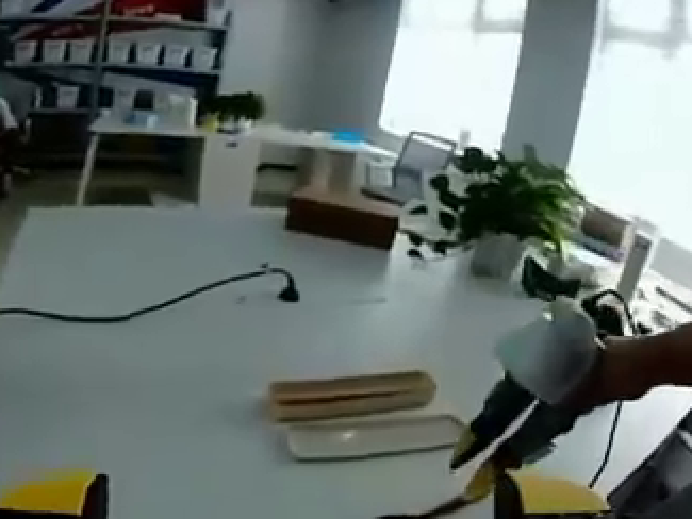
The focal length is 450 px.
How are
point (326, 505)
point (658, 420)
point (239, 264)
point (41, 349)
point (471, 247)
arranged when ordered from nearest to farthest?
point (326, 505) → point (41, 349) → point (658, 420) → point (239, 264) → point (471, 247)

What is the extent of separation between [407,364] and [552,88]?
2858 millimetres

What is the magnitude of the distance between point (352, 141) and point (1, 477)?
13.013 ft

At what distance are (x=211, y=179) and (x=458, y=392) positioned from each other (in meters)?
2.831

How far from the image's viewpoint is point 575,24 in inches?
99.78

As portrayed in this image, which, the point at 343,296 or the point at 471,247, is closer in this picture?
the point at 343,296

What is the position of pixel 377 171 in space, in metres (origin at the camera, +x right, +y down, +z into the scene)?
(0.278, -0.761, 3.828)

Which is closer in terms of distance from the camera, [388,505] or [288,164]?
[388,505]

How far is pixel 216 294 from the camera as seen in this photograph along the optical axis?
0.784 m

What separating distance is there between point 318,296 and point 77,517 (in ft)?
2.586

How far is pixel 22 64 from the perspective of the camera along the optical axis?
13.821 ft

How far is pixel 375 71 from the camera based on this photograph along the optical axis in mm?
4878

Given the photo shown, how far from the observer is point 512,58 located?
10.519 feet

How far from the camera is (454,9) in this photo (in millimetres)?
3759

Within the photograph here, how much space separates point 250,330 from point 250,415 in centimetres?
20.2

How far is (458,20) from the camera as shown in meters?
3.717

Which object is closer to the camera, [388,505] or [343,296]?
[388,505]

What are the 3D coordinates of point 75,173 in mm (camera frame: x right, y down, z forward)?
(-3142, -1035, 4513)

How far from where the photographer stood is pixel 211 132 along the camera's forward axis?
10.123 ft

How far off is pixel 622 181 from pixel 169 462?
9.342ft

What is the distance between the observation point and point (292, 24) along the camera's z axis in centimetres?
559.5

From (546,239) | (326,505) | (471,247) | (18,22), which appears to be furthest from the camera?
(18,22)

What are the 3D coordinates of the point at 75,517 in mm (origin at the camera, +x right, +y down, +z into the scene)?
(-58, 56, 72)
